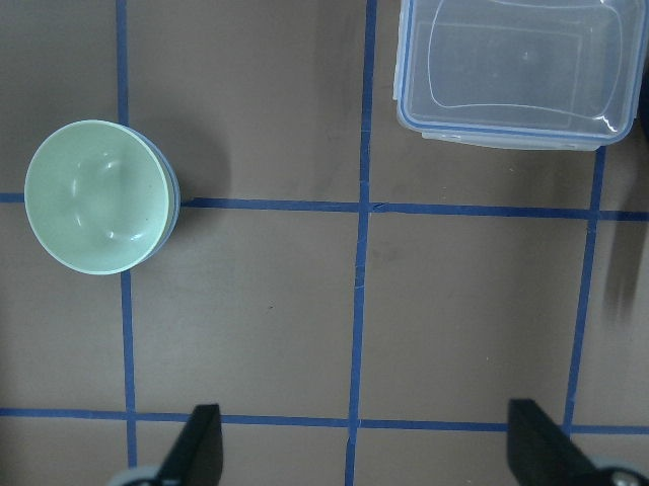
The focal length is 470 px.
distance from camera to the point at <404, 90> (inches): 15.5
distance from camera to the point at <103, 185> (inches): 18.6
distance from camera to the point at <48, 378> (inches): 20.3
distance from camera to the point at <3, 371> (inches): 20.2
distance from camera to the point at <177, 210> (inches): 17.6
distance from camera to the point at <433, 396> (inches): 20.2
